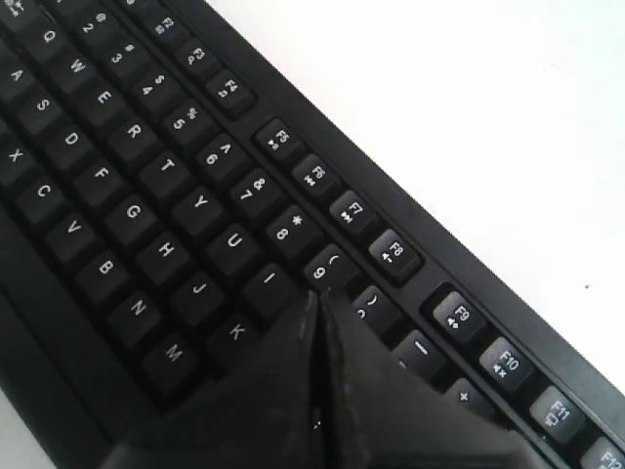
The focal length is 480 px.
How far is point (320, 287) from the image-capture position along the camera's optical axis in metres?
0.16

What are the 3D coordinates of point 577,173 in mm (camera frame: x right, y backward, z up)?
(104, -190, 16)

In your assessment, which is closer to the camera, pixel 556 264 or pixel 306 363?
pixel 306 363

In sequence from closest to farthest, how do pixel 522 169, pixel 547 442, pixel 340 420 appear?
pixel 340 420, pixel 547 442, pixel 522 169

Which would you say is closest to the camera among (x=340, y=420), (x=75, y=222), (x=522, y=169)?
(x=340, y=420)

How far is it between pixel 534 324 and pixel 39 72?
7.88 inches

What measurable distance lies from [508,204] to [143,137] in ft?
0.46

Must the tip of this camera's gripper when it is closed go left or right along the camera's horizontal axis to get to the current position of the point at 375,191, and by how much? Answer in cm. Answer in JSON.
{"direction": "right", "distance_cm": 2.1}

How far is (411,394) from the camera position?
0.228ft

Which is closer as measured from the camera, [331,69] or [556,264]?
[556,264]

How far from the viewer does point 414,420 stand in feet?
0.20

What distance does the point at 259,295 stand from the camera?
0.520 ft

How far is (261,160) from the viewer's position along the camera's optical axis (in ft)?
0.57

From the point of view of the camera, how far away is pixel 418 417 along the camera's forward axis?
0.201ft

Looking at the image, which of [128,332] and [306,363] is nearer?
[306,363]

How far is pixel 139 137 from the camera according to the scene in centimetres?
17.7

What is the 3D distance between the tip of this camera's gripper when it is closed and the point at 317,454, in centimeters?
4.4

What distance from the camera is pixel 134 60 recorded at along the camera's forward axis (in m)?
0.19

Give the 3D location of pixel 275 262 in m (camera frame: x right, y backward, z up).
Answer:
(-0.012, -0.163, -0.016)

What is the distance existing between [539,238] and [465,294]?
48mm

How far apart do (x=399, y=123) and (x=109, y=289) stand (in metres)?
0.13

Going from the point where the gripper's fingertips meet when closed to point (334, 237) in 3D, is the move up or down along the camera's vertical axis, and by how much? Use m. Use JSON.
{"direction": "up", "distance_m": 0.026}

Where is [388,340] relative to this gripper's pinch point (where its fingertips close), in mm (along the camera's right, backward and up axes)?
(23, -33, -6)

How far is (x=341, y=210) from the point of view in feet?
0.54

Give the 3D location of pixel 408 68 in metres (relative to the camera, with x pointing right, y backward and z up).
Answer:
(0.041, -0.205, 0.062)

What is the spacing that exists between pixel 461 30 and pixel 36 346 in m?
0.20

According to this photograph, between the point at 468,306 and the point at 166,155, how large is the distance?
0.12 metres
